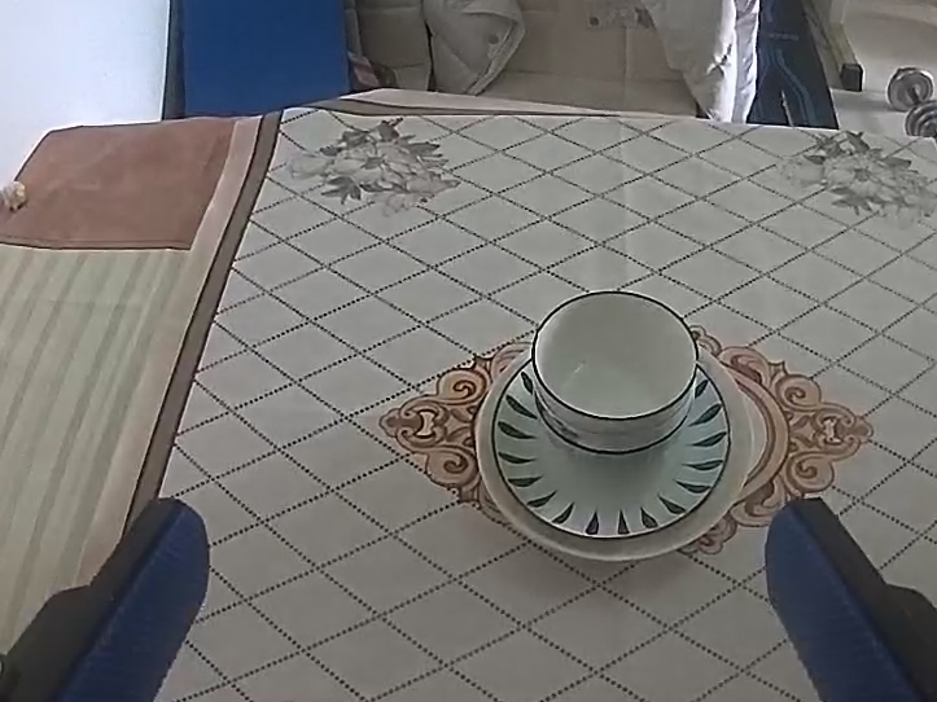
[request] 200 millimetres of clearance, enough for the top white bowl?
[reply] Yep
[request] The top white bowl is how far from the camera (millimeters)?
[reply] About 555 millimetres
